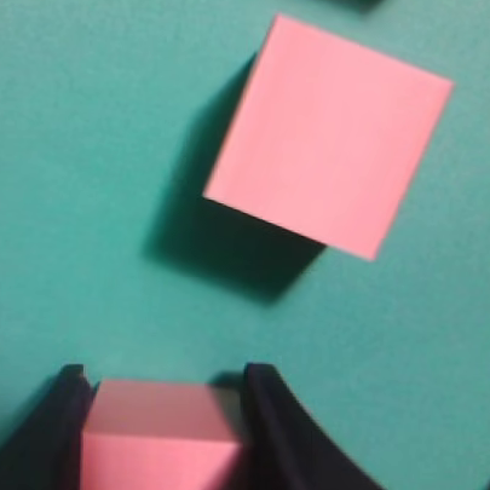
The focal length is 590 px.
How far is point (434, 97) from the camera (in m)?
0.09
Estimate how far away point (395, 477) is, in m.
0.14
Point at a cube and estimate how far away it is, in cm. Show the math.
Location: (333, 124)
Edge pixels: (292, 230), (364, 47)
Size in the image = √((364 − 292)² + (230 − 47)²) = 197 px
Real size ≈ 3.1 cm
Depth = focal length × real size ÷ size in the image = 590 × 3.1 ÷ 197 = 9.3 cm
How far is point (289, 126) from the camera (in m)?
0.10
